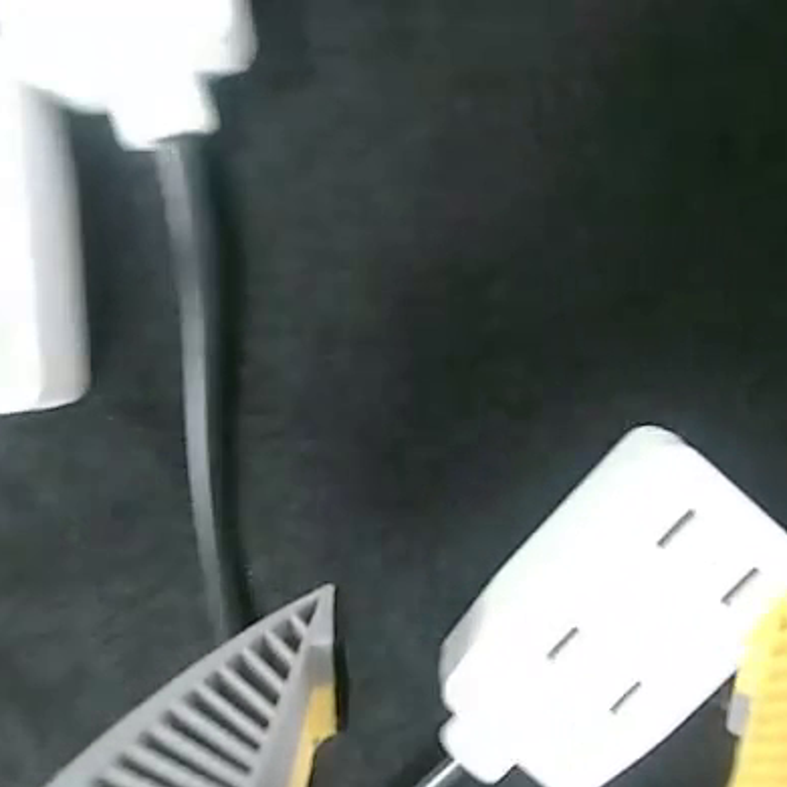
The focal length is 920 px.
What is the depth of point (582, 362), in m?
0.137
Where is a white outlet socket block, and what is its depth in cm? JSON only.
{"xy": [618, 616], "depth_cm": 12.5}
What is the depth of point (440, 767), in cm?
15.0
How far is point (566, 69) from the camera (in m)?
0.130
